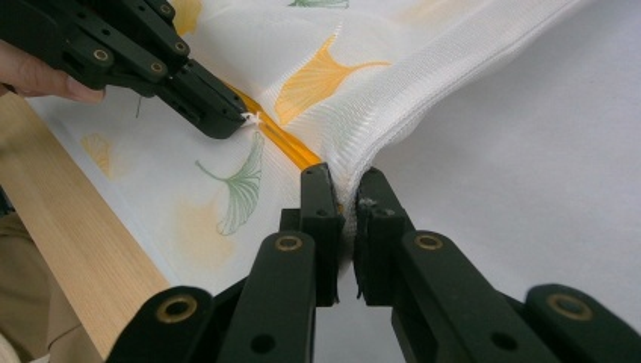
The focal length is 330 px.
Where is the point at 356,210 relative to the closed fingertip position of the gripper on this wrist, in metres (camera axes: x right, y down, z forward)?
(0.001, 0.002, -0.021)

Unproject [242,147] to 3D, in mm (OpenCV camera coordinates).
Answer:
(-45, -20, 192)

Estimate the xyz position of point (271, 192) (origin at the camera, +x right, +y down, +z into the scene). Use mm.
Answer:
(-26, 6, 176)

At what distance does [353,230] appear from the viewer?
0.092 metres

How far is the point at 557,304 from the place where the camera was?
5.6 centimetres

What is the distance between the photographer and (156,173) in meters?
0.212

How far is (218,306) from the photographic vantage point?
0.202 ft

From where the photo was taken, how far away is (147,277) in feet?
0.654

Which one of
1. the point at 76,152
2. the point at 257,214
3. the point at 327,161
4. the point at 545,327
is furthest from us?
the point at 76,152

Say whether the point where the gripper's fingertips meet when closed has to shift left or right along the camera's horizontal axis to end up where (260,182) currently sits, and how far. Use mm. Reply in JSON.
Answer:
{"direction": "left", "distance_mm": 41}

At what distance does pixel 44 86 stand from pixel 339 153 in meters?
0.147

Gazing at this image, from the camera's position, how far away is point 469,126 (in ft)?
0.503

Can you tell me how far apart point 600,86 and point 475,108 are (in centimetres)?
5.0

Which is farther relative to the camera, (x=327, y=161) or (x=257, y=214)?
(x=257, y=214)

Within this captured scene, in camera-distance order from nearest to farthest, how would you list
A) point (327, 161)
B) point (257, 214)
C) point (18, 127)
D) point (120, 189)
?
point (327, 161) < point (257, 214) < point (120, 189) < point (18, 127)

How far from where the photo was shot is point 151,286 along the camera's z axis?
0.197 meters

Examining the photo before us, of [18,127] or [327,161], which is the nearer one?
[327,161]

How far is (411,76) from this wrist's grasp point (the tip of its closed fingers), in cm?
4.9

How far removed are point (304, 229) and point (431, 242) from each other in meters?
0.029

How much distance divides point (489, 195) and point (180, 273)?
0.541 ft

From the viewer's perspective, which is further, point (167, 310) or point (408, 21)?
point (408, 21)

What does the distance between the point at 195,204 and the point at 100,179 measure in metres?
0.093

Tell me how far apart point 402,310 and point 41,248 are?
0.898 feet

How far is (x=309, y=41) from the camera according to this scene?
0.188 m

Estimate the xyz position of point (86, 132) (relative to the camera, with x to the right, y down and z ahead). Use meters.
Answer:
(-0.180, -0.038, 0.252)

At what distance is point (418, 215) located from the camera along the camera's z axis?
0.490 feet

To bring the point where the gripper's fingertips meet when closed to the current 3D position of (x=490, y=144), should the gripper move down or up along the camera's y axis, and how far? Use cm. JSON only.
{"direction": "up", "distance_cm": 2.3}
